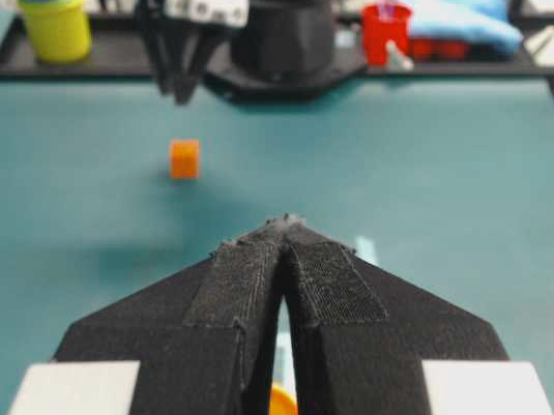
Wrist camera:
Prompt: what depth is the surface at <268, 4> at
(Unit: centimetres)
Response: From the lens, the surface at <268, 4> is about 68.1 centimetres away.

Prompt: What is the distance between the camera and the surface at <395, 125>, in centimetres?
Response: The estimated depth of the surface at <395, 125> from the camera is 66.4 centimetres.

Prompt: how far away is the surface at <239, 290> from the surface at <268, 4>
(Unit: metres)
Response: The vector from the surface at <268, 4> to the surface at <239, 290> has a length of 0.642 metres.

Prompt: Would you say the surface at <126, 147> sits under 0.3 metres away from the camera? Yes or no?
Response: no

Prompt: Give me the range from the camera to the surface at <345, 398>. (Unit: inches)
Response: The surface at <345, 398> sits 2.2 inches from the camera.

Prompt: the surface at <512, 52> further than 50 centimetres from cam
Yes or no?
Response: yes

